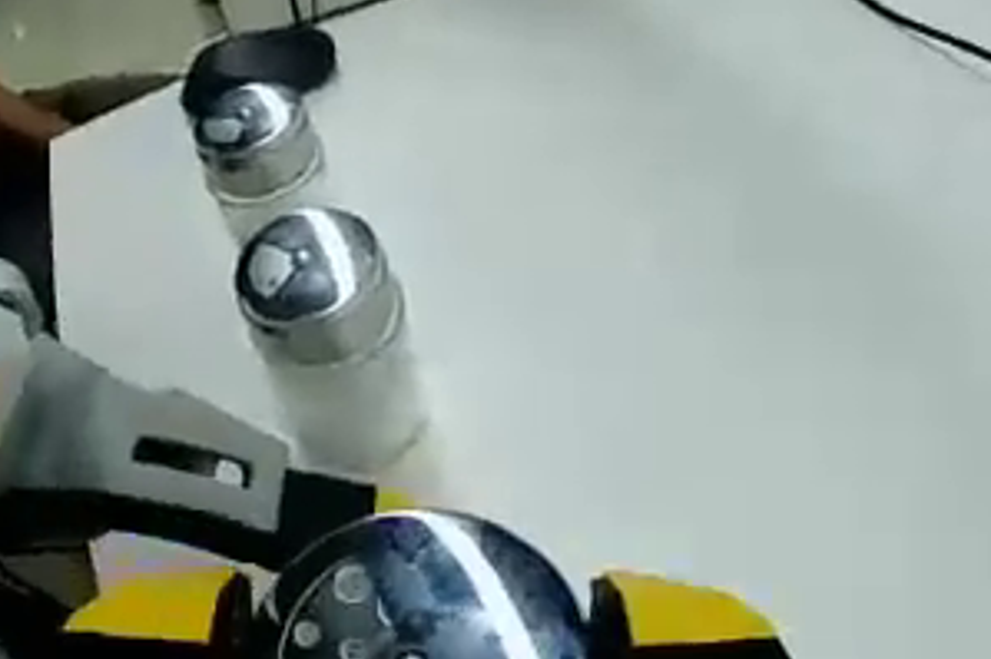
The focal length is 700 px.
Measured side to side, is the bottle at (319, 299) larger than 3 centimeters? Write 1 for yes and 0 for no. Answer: 1
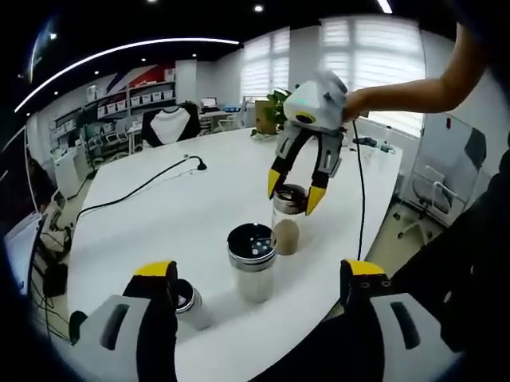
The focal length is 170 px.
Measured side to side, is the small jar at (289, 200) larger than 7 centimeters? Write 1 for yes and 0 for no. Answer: 0
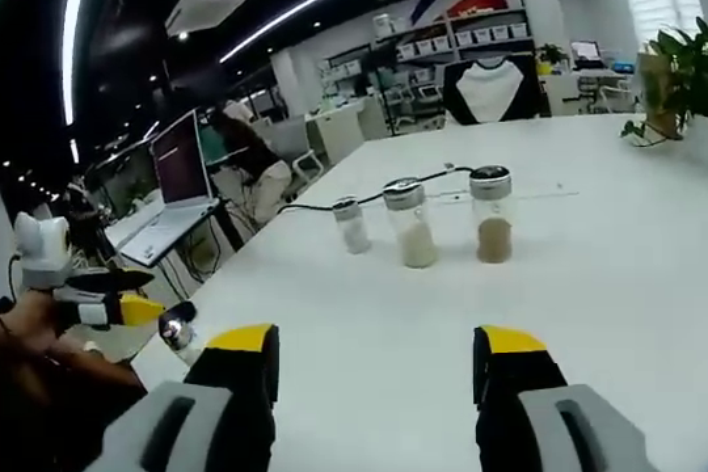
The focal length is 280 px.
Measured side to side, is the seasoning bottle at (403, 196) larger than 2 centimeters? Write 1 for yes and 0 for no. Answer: 1
